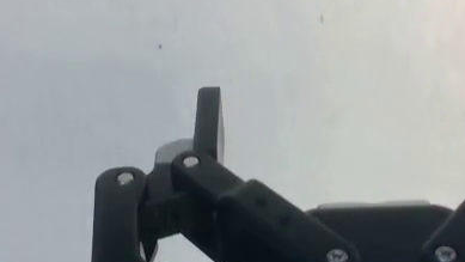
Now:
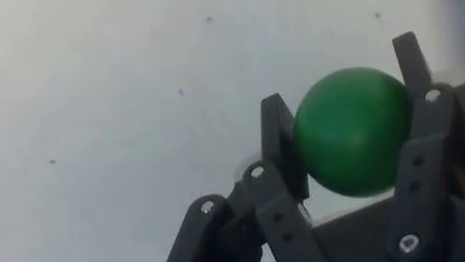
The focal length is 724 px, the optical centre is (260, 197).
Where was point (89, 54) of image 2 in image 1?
out of view
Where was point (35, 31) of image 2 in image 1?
out of view
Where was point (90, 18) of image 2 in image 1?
out of view
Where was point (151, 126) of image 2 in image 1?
[278, 40]
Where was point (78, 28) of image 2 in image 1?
out of view
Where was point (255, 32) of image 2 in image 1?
out of view
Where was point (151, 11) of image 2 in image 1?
out of view
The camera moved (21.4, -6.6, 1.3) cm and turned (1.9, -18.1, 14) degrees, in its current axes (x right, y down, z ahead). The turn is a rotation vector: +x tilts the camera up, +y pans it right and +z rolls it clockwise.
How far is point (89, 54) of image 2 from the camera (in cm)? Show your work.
Same point in image 1: out of view, so can't triangulate
Depth ≈ 43.8 cm
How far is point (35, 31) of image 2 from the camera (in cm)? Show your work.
Same point in image 1: out of view, so can't triangulate
Depth ≈ 43.1 cm
